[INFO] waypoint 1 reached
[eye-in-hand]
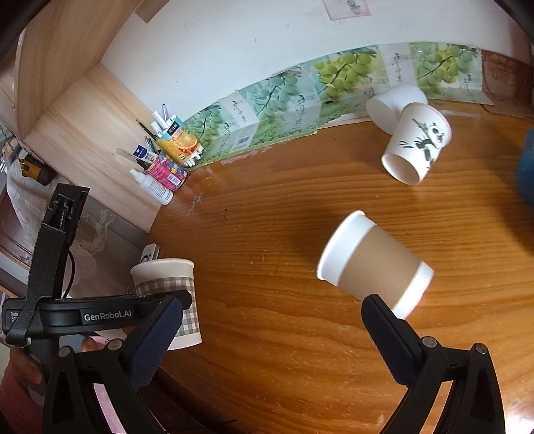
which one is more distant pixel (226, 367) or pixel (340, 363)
pixel (226, 367)

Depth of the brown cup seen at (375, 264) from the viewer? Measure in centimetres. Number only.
14.0

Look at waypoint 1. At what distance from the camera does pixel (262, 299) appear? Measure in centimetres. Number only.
24.0

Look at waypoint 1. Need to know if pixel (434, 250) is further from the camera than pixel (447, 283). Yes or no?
Yes.

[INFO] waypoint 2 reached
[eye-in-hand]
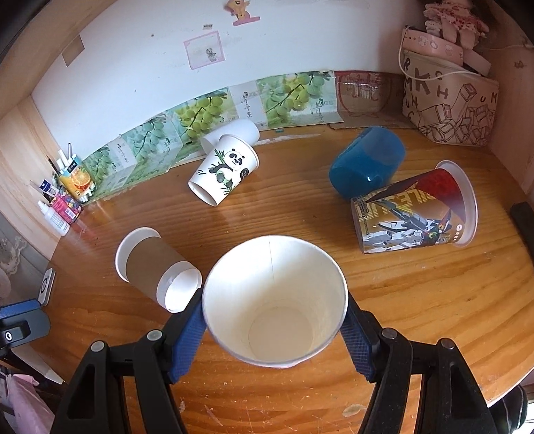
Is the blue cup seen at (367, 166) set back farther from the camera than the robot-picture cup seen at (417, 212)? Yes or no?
Yes.

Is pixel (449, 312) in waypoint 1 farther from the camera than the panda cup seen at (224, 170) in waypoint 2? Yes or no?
No.

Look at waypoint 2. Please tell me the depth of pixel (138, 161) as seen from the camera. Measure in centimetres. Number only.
50.7

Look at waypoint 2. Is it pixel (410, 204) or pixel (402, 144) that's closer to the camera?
pixel (410, 204)

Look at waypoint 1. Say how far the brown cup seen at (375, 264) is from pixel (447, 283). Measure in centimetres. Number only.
9.5

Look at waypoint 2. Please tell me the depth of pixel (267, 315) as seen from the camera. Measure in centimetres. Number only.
13.5

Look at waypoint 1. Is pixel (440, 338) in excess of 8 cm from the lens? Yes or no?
Yes.

